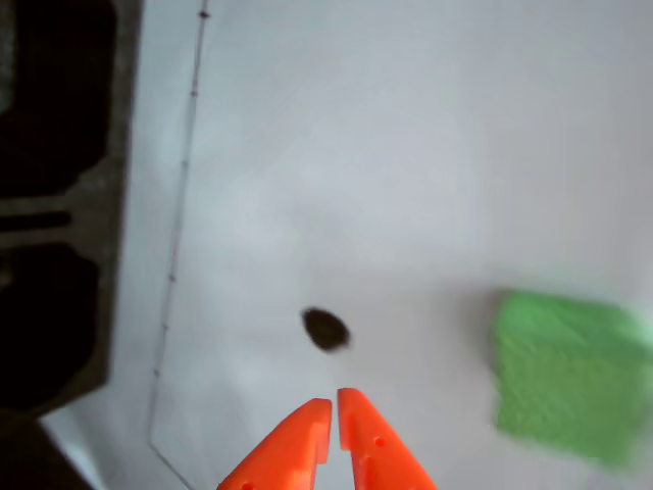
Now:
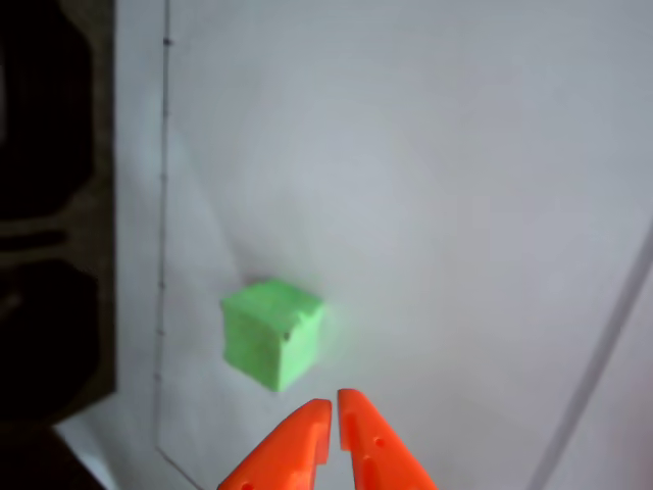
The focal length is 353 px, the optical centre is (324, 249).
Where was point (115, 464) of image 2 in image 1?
[101, 457]
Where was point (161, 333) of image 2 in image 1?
[165, 328]
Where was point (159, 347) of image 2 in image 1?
[162, 342]
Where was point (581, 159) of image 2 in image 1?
out of view
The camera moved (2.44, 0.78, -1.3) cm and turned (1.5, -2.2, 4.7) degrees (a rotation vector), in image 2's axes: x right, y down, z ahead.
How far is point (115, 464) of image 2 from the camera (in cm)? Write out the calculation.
Match in image 1: (101, 457)
Lens distortion: small
With the camera's turn undone = (101, 457) rotated by (-1.5, 2.2, -4.7) degrees = (134, 482)
Shift in x = 134 - 115 = 19 px
Pixels from centre = 134 - 324 = -190 px
Depth = (focal length * move right - pixels from centre * move ahead) / shift = (353 * 2.44 - (-190) * (-1.3)) / 19 = (861.32 - 247) / 19 = 614.32 / 19 = 32.3 cm
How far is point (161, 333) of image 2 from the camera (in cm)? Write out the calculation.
Match in image 1: (165, 328)
Lens distortion: small
With the camera's turn undone = (165, 328) rotated by (-1.5, 2.2, -4.7) degrees = (187, 349)
Shift in x = 187 - 161 = 26 px
Pixels from centre = 187 - 324 = -137 px
Depth = (focal length * move right - pixels from centre * move ahead) / shift = (353 * 2.44 - (-137) * (-1.3)) / 26 = (861.32 - 178.1) / 26 = 683.22 / 26 = 26.3 cm
